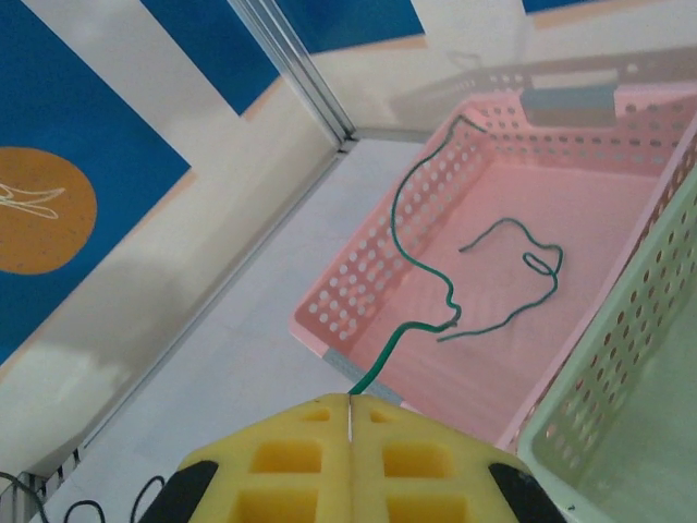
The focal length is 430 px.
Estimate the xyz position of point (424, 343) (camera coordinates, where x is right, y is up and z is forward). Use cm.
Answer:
(6.8, -7.2, 37.5)

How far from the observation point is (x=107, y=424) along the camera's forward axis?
22.99 inches

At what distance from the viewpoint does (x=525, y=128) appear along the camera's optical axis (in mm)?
404

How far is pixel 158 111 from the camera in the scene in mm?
593

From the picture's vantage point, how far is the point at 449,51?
468mm

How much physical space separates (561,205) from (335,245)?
0.261 metres

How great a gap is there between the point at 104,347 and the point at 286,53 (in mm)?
524

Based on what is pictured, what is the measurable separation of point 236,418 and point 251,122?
44.7 centimetres

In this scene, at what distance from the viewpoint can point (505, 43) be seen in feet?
1.351

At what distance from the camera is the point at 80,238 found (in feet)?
1.895

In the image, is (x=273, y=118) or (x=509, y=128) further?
(x=273, y=118)

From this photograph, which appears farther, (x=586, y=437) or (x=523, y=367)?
(x=523, y=367)

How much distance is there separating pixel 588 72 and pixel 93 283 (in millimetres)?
649

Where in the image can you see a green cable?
(395, 235)

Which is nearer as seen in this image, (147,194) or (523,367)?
(523,367)

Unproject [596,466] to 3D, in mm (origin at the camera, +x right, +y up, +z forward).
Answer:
(149, -123, 253)

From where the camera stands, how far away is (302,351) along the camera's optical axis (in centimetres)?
45.6

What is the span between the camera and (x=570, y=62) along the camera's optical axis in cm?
38.3
